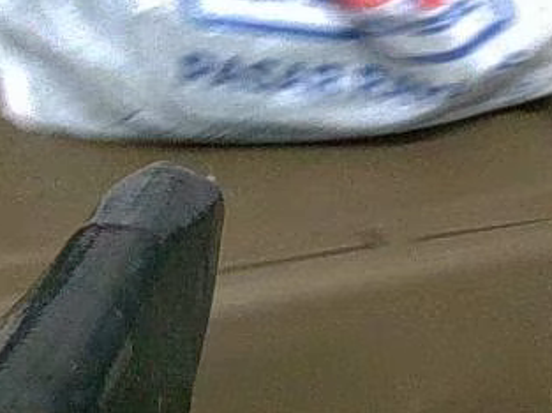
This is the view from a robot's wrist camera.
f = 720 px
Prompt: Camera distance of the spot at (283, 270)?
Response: 262 millimetres

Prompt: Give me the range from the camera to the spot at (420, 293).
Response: 265 millimetres

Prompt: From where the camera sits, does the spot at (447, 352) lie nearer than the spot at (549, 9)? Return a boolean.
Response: True

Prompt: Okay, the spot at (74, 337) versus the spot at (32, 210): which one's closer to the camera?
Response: The spot at (74, 337)

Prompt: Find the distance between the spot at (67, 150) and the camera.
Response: 324 millimetres

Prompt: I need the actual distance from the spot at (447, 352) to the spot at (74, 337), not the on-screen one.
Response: 227 millimetres

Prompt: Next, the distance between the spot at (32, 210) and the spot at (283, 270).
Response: 97 millimetres

